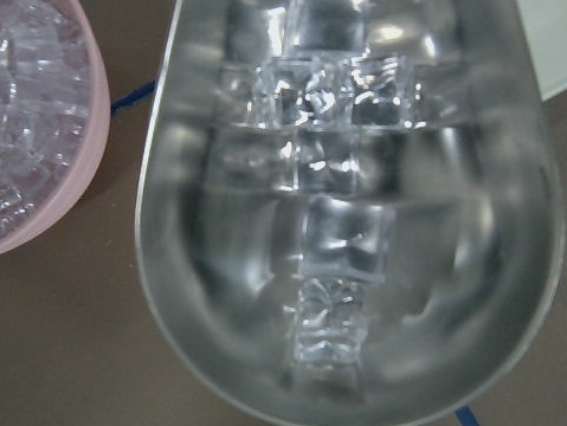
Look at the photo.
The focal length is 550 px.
[request] Seen from the camera, which is farther off, pixel (446, 361) or pixel (30, 110)?
[reply] Pixel (30, 110)
[request] how far away is pixel (545, 374) from the camera in this shot
[reply] 35.8 centimetres
[request] what depth is pixel (547, 383) at
[reply] 35.7 centimetres
